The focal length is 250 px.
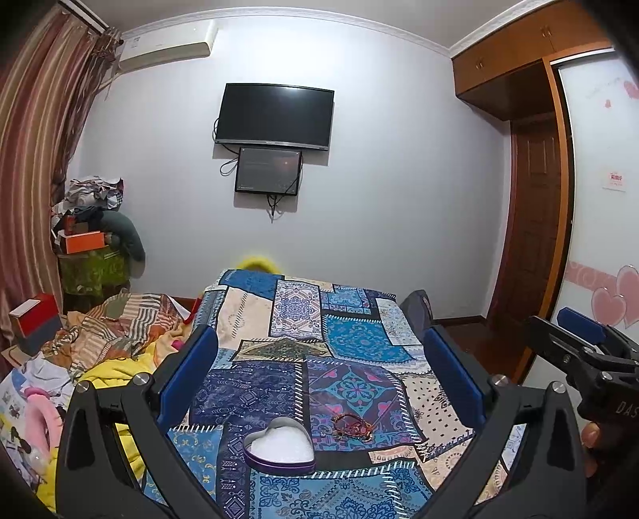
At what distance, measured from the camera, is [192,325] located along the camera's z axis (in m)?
0.661

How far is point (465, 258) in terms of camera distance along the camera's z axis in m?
1.871

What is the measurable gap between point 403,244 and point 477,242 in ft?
2.580

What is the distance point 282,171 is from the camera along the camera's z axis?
4.747 feet

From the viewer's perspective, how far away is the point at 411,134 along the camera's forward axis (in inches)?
61.90

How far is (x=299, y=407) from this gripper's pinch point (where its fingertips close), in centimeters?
34.0

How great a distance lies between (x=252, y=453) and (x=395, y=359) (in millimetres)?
523

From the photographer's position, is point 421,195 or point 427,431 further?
point 421,195

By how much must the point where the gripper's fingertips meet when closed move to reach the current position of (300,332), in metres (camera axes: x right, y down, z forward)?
(-0.063, 0.204, 0.622)

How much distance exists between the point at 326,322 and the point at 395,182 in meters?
1.229

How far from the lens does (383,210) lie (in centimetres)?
167.2

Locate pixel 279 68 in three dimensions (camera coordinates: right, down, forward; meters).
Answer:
(-0.288, -1.324, 1.333)

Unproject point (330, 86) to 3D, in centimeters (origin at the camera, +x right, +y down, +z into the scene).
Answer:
(6.8, -119.6, 141.6)

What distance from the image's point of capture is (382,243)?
5.657 ft

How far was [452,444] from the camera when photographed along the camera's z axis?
0.264m

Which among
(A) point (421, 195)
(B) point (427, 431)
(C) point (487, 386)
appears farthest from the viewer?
(A) point (421, 195)

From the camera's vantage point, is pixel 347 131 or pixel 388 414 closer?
pixel 388 414

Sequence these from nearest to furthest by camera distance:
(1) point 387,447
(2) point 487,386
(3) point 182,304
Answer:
(2) point 487,386
(1) point 387,447
(3) point 182,304

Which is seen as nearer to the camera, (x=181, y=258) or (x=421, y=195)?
(x=181, y=258)

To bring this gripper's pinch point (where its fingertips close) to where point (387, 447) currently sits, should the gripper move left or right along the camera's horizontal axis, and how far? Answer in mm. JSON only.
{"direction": "right", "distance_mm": 110}

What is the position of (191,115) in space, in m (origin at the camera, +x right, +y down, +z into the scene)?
(-0.889, -0.978, 1.321)

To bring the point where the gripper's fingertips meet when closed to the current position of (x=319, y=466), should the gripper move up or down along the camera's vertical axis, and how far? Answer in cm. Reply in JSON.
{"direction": "down", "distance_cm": 26.3}

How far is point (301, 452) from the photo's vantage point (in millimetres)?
253

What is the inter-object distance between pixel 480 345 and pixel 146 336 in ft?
7.568

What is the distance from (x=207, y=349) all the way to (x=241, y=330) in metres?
0.641

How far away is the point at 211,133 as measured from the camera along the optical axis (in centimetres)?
137.9

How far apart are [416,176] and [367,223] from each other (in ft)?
1.731
